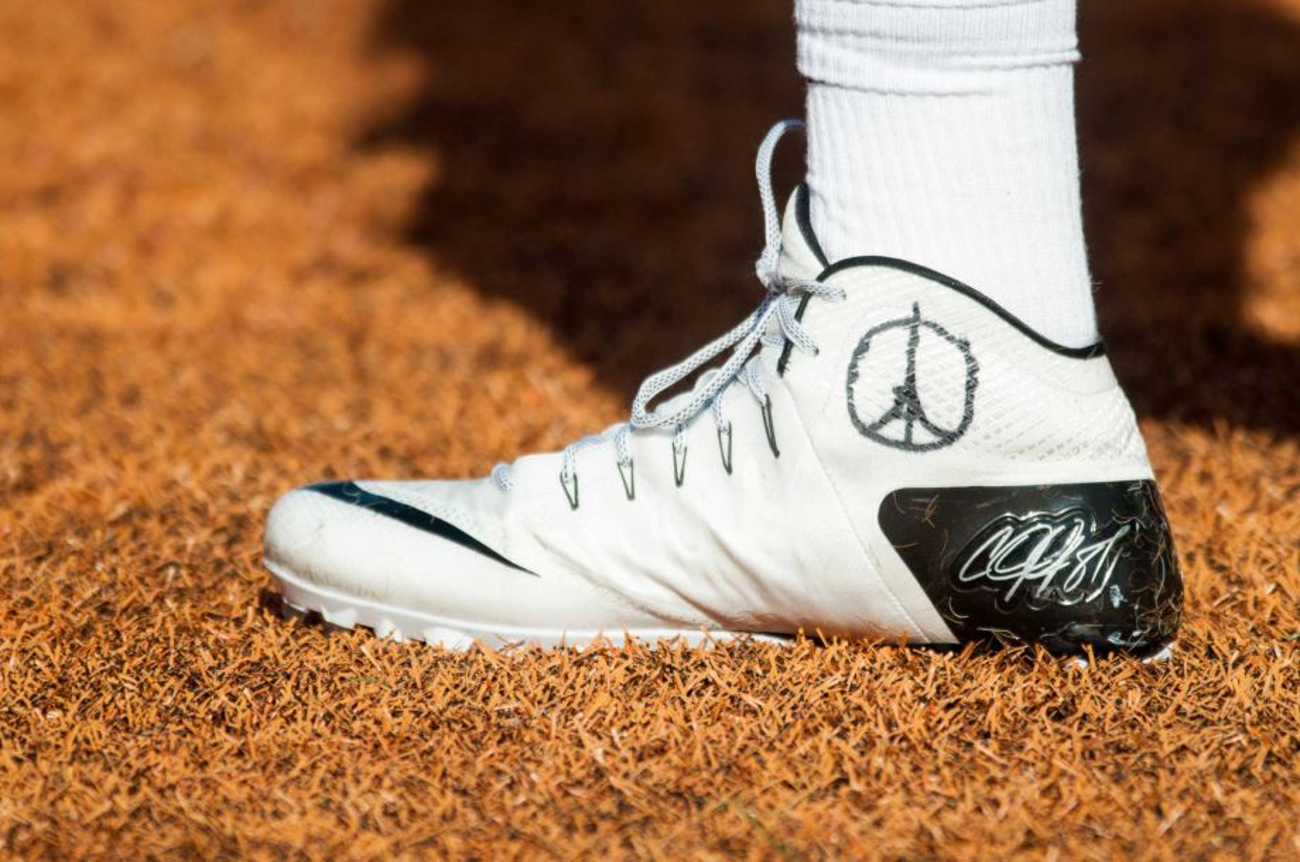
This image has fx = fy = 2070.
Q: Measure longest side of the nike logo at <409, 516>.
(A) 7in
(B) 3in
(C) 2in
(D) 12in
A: B
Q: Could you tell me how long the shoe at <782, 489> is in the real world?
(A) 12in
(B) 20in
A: A
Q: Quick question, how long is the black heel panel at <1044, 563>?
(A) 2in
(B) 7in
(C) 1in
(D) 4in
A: D
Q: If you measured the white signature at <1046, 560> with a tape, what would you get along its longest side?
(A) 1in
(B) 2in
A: B
